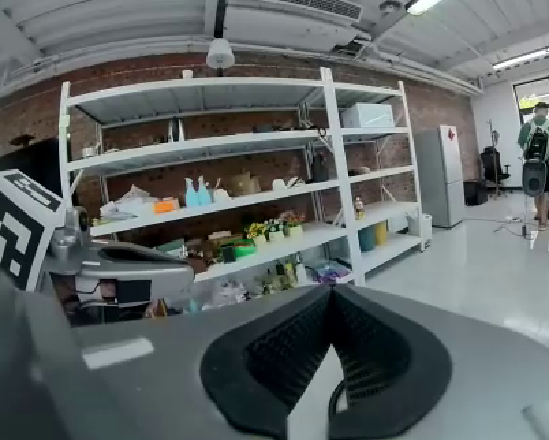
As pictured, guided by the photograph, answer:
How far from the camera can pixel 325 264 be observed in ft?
5.760

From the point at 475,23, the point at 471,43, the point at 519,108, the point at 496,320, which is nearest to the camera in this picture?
the point at 496,320

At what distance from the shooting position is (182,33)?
1.676 m

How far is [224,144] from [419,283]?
6.058ft

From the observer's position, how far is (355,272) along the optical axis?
165.2cm

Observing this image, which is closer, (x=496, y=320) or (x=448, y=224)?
(x=496, y=320)

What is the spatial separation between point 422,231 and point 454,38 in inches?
114.15

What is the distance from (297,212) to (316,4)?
195.3cm

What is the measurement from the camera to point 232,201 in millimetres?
1348

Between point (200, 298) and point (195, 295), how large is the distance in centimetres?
10.5

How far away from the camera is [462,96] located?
281.6 centimetres

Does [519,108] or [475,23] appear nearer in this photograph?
[475,23]

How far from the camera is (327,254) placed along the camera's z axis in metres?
2.195

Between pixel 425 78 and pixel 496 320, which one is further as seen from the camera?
pixel 425 78

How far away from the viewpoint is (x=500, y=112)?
232.6cm

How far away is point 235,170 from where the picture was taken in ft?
6.355

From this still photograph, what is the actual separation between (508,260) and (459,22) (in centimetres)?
293.8

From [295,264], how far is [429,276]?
1184mm

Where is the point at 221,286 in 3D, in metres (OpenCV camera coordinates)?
(-0.443, 0.544, 1.753)

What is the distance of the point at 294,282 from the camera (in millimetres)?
1731

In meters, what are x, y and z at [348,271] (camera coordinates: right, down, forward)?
(0.618, 0.456, 1.691)

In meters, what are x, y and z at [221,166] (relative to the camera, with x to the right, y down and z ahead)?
(-0.492, -0.480, 1.902)

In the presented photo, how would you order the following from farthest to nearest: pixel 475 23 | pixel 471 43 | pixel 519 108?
1. pixel 519 108
2. pixel 471 43
3. pixel 475 23
